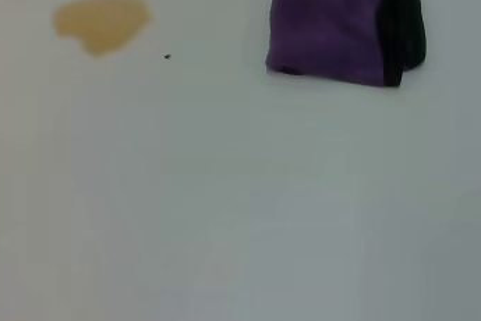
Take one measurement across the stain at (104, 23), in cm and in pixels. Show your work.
Real size ≈ 6.5 cm
Edge pixels: (59, 35), (149, 13)
Apparent size = √((149 − 59)² + (35 − 13)²) = 93 px
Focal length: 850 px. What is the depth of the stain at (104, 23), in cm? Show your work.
Depth = focal length × real size ÷ apparent size = 850 × 6.5 ÷ 93 = 59.4 cm
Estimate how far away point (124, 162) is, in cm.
55.2
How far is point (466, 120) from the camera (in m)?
0.575
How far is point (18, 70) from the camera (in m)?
0.590
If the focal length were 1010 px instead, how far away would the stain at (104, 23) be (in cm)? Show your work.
Depth = focal length × real size ÷ apparent size = 1010 × 6.5 ÷ 93 = 70.6 cm
